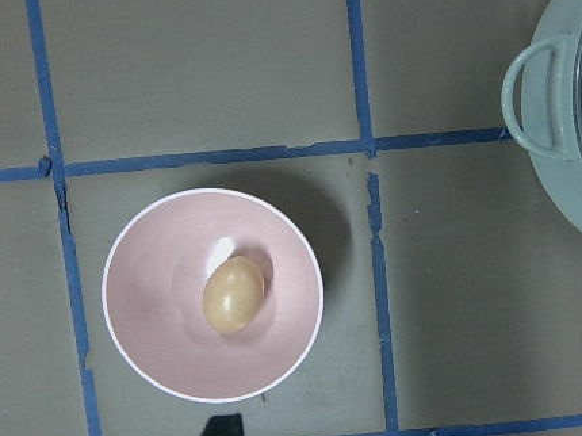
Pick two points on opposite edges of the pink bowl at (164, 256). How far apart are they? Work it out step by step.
Actual span ~ 15.0 cm
Edge pixels: (102, 295), (322, 295)
Span in pixels = 322 - 102 = 220 px
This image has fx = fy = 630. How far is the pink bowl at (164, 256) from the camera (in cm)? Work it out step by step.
Depth = focal length * actual span / span in pixels = 630 * 15.0 / 220 = 43.0 cm
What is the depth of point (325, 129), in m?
0.483
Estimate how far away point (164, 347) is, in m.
0.460
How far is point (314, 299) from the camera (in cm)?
44.4
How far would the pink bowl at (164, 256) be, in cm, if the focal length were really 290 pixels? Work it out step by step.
Depth = focal length * actual span / span in pixels = 290 * 15.0 / 220 = 19.8 cm
